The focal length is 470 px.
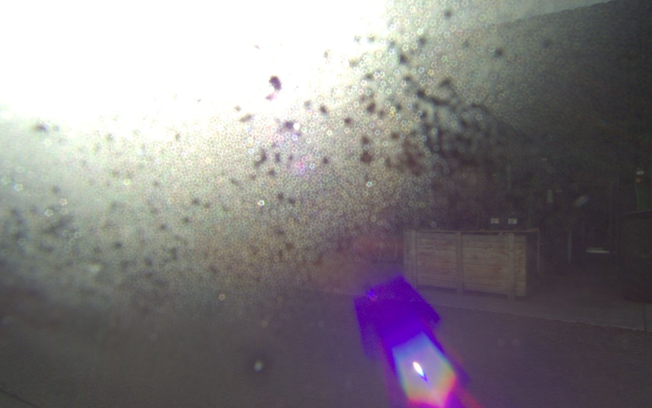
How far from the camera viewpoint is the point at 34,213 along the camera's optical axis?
16.1 meters

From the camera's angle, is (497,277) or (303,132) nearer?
(497,277)

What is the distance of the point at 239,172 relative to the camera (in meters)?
12.3

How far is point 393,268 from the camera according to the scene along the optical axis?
1077cm

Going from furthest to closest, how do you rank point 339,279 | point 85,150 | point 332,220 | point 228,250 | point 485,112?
1. point 485,112
2. point 332,220
3. point 85,150
4. point 228,250
5. point 339,279

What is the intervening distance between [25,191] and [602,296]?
50.0 feet

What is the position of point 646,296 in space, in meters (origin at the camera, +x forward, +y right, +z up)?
(6.81, 4.68, -1.29)

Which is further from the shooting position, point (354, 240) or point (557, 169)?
point (354, 240)

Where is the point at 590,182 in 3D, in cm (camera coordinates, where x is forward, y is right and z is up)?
(1832, 1045, 83)

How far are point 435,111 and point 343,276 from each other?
8555 millimetres

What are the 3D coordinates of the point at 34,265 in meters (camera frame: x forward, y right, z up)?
(10.93, -6.80, -1.38)

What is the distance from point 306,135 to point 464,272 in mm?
14550

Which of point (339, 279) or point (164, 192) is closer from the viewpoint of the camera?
point (339, 279)

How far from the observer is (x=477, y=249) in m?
7.32

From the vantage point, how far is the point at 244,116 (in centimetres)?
1848

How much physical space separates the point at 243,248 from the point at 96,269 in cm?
326

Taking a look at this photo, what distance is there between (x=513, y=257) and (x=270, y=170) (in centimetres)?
2147

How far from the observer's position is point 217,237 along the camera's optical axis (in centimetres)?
1185

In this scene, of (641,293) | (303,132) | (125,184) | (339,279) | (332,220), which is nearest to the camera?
(641,293)

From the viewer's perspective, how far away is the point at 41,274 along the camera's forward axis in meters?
9.78

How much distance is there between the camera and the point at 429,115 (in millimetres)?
16752

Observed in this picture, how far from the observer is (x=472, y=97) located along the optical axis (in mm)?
14559

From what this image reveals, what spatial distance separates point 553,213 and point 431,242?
13.5 ft
